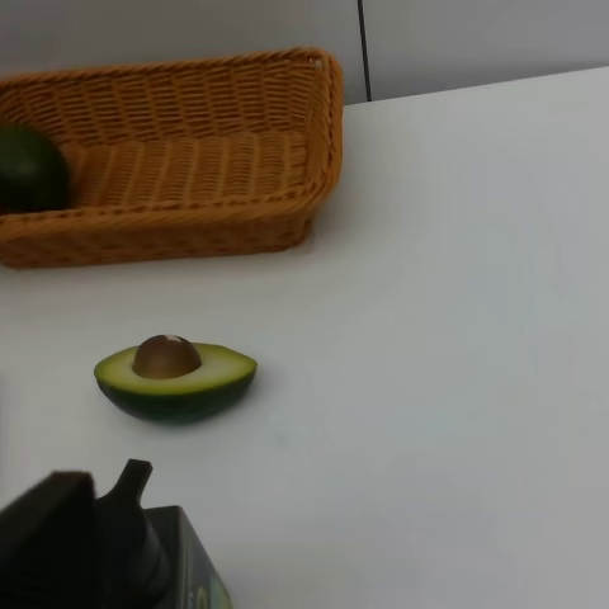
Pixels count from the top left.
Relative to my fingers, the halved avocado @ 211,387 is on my left.
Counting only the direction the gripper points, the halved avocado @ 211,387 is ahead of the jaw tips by 28 centimeters.
